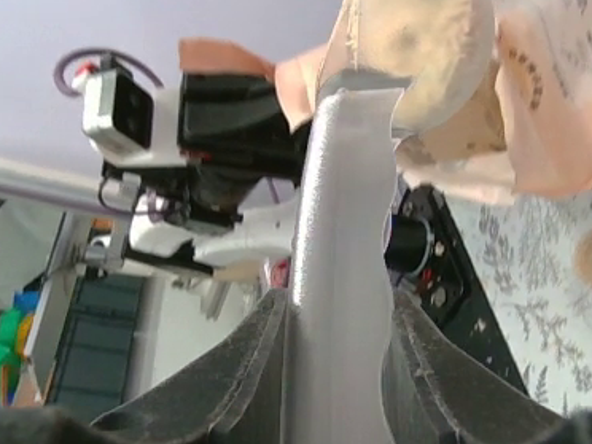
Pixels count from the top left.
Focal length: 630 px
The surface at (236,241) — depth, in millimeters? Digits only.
717
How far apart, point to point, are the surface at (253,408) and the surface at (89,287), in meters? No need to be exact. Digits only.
3.16
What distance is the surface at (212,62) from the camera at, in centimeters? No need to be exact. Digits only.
41
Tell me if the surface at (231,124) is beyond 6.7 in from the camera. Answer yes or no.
yes
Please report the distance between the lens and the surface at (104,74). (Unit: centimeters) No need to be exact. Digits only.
40
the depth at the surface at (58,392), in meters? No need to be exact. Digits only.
2.61
